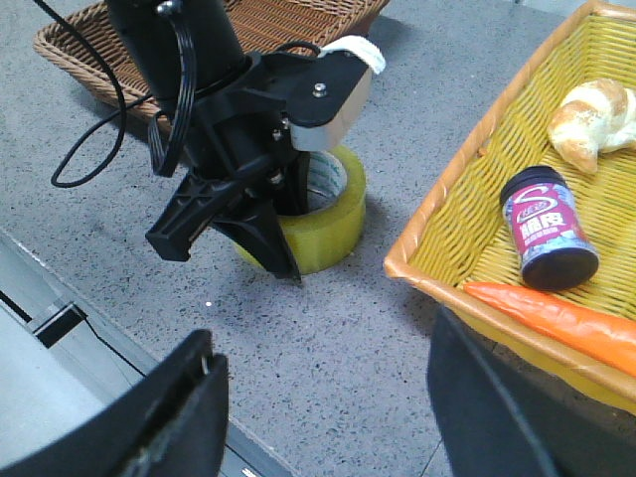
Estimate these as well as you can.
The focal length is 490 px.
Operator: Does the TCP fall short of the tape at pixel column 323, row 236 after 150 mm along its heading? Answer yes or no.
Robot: Yes
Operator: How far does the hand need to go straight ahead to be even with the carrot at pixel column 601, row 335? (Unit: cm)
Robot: Roughly 14.8 cm
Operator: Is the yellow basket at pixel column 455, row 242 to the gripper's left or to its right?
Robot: Right
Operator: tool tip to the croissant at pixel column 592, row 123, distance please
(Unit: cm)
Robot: Roughly 38.0 cm
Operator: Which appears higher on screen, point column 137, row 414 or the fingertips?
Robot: The fingertips
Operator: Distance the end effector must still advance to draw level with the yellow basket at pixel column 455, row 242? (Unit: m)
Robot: Roughly 0.217 m
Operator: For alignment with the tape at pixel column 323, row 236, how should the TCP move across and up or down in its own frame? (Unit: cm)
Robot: Right: 0.1 cm, down: 5.5 cm
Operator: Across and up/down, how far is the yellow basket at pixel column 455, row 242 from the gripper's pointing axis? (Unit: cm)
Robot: Right: 9.3 cm, down: 5.9 cm
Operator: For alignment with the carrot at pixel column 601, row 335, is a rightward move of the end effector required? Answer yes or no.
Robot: Yes
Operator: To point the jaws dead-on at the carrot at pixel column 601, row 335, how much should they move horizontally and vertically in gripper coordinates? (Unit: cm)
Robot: Right: 16.1 cm, down: 8.8 cm
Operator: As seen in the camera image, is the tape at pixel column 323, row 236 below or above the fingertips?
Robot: Above
